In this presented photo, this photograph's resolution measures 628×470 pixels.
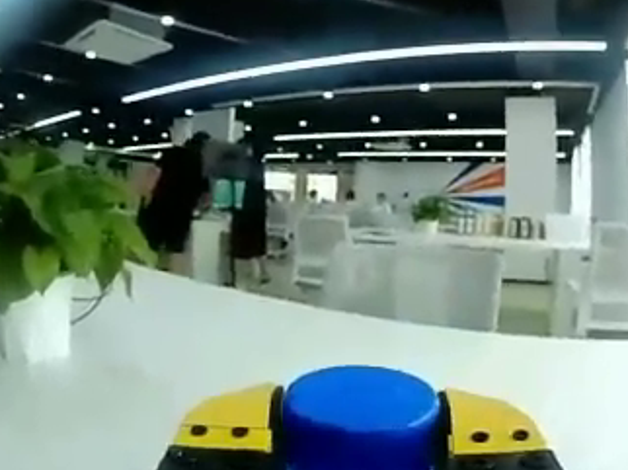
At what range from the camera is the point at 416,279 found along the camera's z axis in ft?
3.17

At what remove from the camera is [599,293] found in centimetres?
156.5

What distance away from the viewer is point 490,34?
11.166 feet

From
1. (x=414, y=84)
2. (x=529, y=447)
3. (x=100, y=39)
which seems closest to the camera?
(x=529, y=447)

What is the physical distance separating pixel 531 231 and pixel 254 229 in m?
2.61

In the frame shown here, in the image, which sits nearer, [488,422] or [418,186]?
[488,422]

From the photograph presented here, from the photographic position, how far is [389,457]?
0.08 m

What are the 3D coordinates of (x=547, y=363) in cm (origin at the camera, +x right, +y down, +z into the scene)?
(38.2, 22.9, 59.4)

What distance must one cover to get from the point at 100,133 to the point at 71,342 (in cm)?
543.6

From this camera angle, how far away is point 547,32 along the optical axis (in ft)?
10.41

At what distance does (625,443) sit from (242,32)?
4208 mm

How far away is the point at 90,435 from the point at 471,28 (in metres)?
4.09

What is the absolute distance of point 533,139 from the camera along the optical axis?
4536mm

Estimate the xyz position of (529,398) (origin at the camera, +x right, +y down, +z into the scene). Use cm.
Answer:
(28.3, 23.3, 47.8)

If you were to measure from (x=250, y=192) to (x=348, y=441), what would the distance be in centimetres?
407.8

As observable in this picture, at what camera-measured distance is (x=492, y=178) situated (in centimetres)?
466.9

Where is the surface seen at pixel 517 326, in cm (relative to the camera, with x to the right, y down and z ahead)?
(152.0, 73.4, 282.5)

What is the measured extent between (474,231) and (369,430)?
145.89 inches

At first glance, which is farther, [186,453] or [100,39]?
[100,39]

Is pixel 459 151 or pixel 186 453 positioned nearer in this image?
pixel 186 453

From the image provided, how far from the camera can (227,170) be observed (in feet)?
12.54

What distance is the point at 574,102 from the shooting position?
4.57 metres

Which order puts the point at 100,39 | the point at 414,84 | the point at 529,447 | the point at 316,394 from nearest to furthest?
the point at 529,447 → the point at 316,394 → the point at 100,39 → the point at 414,84
